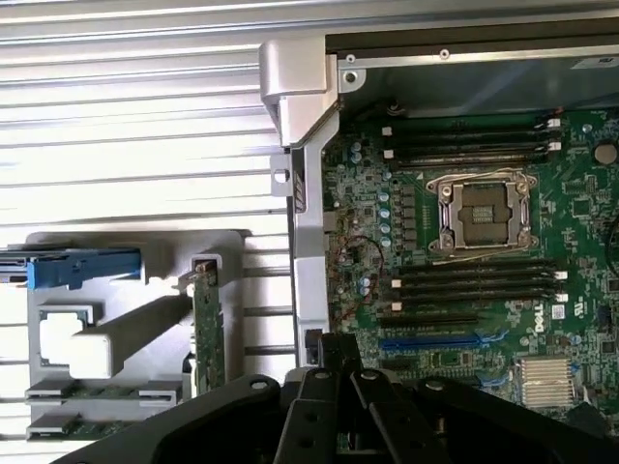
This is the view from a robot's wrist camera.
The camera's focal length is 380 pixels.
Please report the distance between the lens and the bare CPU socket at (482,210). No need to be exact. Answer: 35 cm
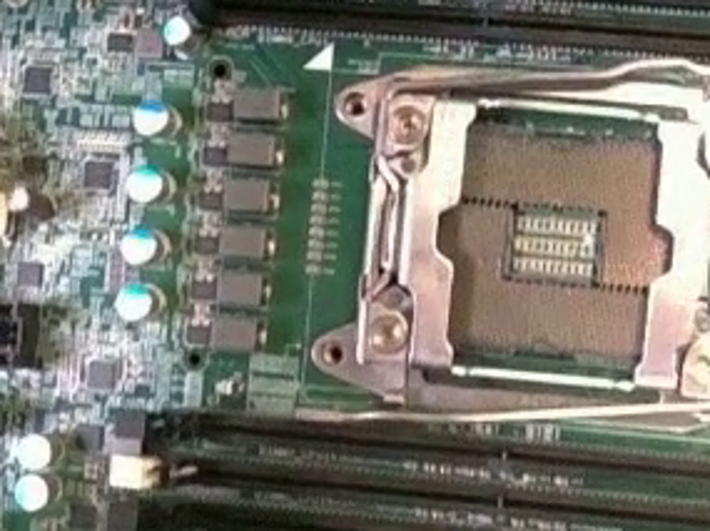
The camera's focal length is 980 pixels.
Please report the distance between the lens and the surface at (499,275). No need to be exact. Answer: 22 cm
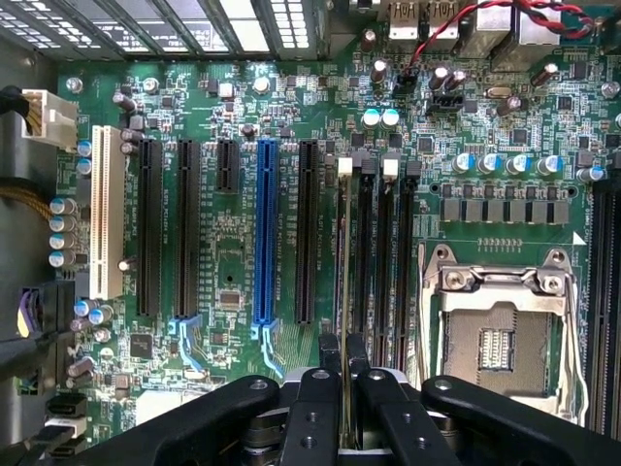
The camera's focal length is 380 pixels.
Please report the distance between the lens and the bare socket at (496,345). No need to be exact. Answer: 19 cm
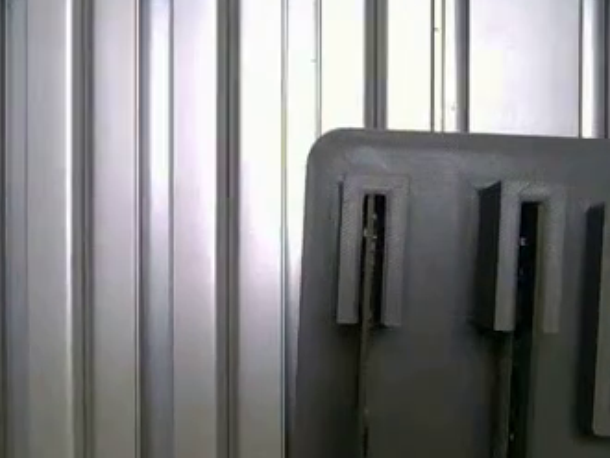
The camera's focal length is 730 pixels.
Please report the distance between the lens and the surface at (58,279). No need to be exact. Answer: 20 cm
